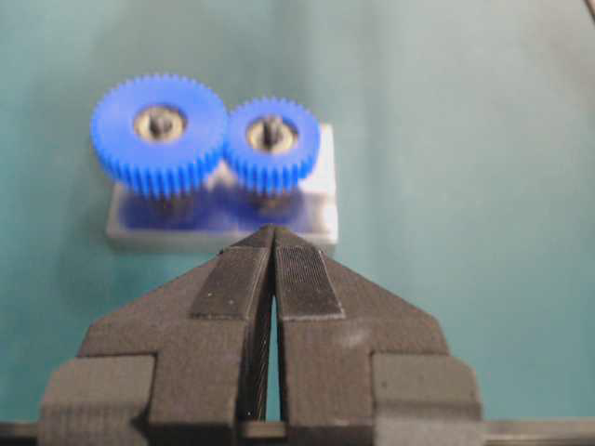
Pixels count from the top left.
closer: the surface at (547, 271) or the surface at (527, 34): the surface at (547, 271)
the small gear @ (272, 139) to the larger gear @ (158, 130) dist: 7cm
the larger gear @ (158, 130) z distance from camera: 37cm
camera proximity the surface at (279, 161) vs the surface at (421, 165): the surface at (279, 161)
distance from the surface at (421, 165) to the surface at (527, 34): 21cm
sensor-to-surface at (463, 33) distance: 57cm
